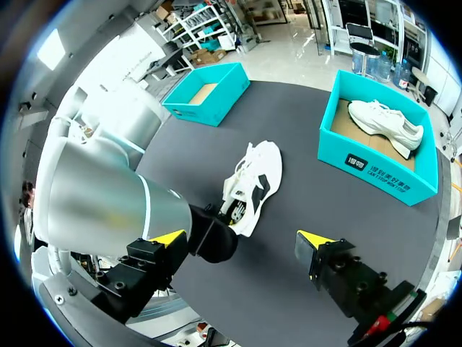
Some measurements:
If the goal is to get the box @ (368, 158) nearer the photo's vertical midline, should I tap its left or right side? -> right
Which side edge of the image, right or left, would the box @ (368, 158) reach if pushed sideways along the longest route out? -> left
